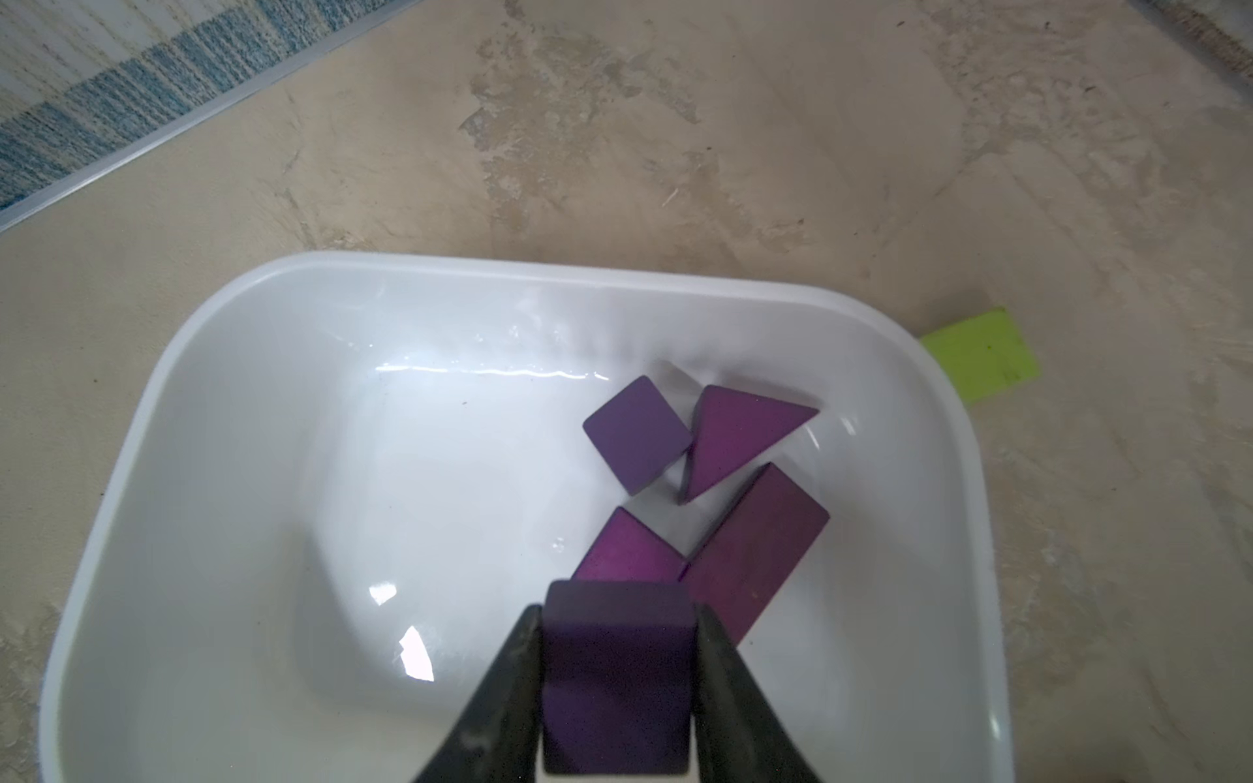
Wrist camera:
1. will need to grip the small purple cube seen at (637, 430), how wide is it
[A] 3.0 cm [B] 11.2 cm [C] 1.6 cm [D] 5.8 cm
A
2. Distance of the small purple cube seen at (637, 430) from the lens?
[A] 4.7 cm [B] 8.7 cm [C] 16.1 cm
C
